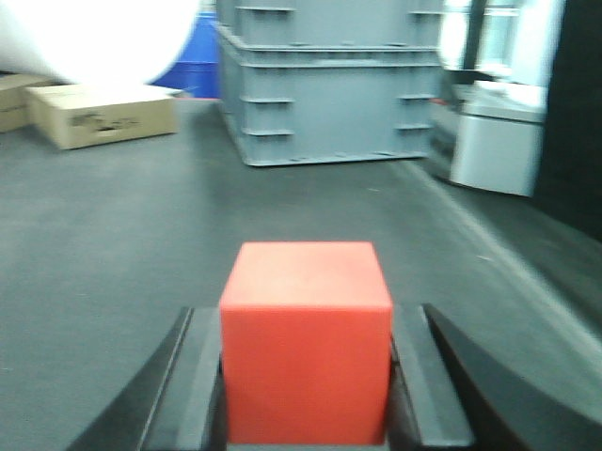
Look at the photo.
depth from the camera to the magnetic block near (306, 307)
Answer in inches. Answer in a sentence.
The magnetic block near (306, 307) appears at a camera distance of 3.4 in.

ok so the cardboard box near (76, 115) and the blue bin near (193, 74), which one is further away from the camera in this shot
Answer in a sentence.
Given the cardboard box near (76, 115) and the blue bin near (193, 74), the farther one from the lens is the blue bin.

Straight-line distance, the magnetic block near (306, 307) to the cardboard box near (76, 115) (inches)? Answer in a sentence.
Measured point to point, the magnetic block near (306, 307) and the cardboard box near (76, 115) are 41.1 in apart.

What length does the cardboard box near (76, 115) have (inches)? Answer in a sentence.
From one end to the other, the cardboard box near (76, 115) is roughly 13.2 in.

